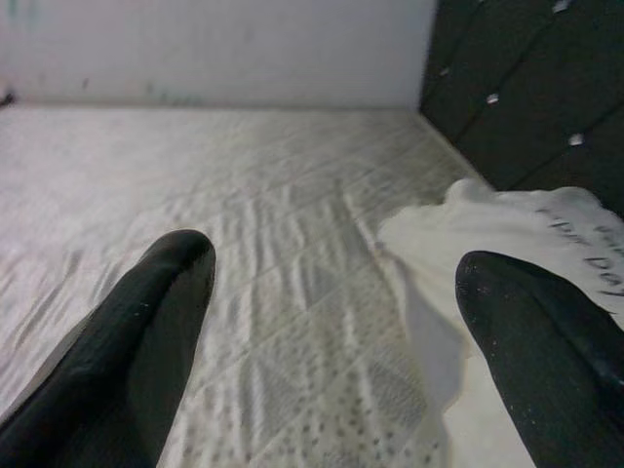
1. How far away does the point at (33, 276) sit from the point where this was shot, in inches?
About 23.6 in.
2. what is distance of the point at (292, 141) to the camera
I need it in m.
The point at (292, 141) sits about 1.064 m away.
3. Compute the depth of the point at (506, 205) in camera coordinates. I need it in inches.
I'd say 19.9 in.
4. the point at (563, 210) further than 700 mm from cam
No
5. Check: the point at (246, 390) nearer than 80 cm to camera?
Yes
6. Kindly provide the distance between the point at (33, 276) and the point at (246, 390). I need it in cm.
It comes to 39.3 cm.
